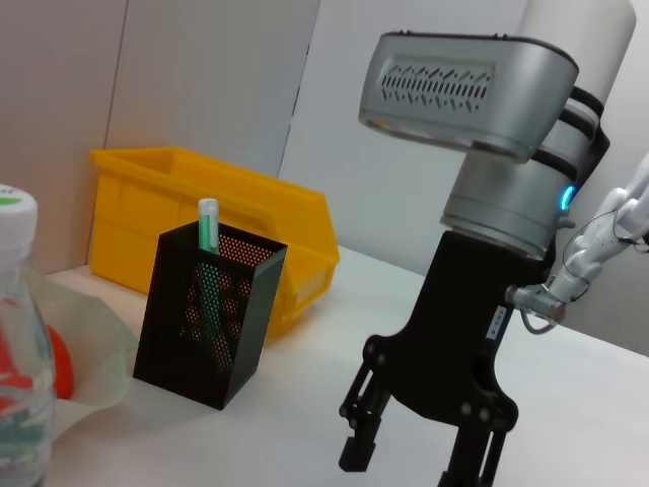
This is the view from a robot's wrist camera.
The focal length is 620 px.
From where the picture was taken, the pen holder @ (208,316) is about 17 in away.
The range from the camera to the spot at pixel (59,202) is 22 in.
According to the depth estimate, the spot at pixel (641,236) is 73 in from the camera.
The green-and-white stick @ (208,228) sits 18 in from the camera.
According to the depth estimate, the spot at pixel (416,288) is 33 in from the camera.
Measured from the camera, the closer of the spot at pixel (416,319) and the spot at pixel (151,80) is the spot at pixel (416,319).
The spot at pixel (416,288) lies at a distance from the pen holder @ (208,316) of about 18 in.
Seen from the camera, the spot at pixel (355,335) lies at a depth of 25 in.
